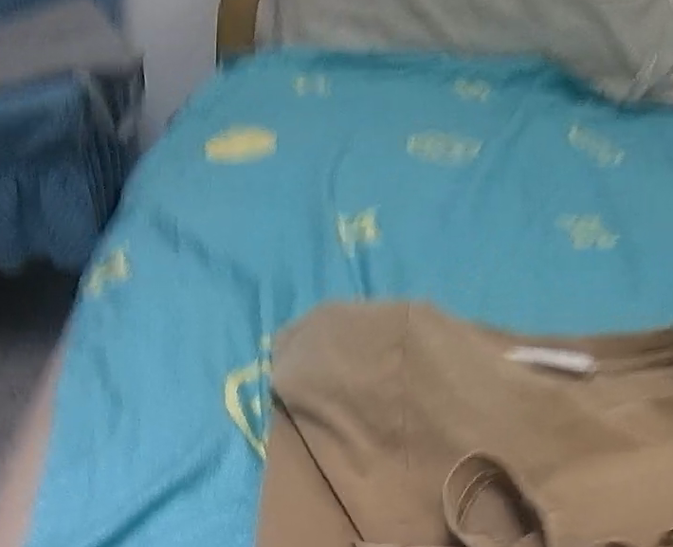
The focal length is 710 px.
Operator: what's the gap in depth from the surface at (666, 413) to the bed at pixel (459, 171)
Answer in a sentence.
Robot: Compared with the surface at (666, 413), the bed at pixel (459, 171) is farther from the lens by 0.302 meters.
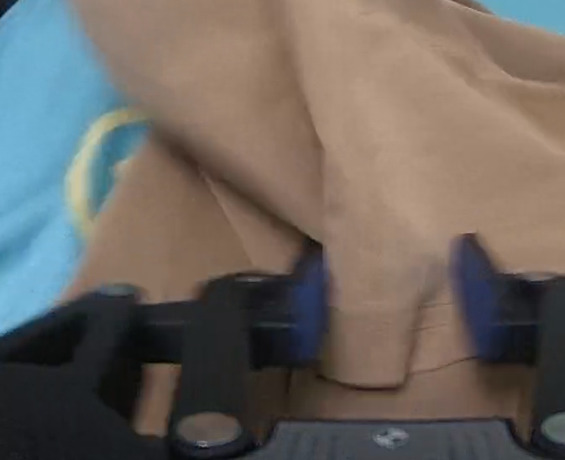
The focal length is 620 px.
Operator: what's the gap in depth from the surface at (233, 417) to the surface at (153, 156)
Answer in a sentence.
Robot: Compared with the surface at (233, 417), the surface at (153, 156) is farther from the lens by 0.100 meters.
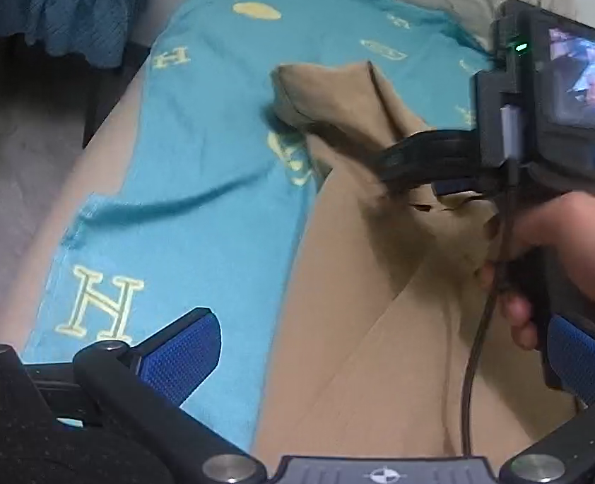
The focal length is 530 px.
Operator: what's the gap in depth from the surface at (70, 320) to the surface at (13, 28)
Answer in a sentence.
Robot: Compared with the surface at (70, 320), the surface at (13, 28) is farther from the lens by 0.544 meters.
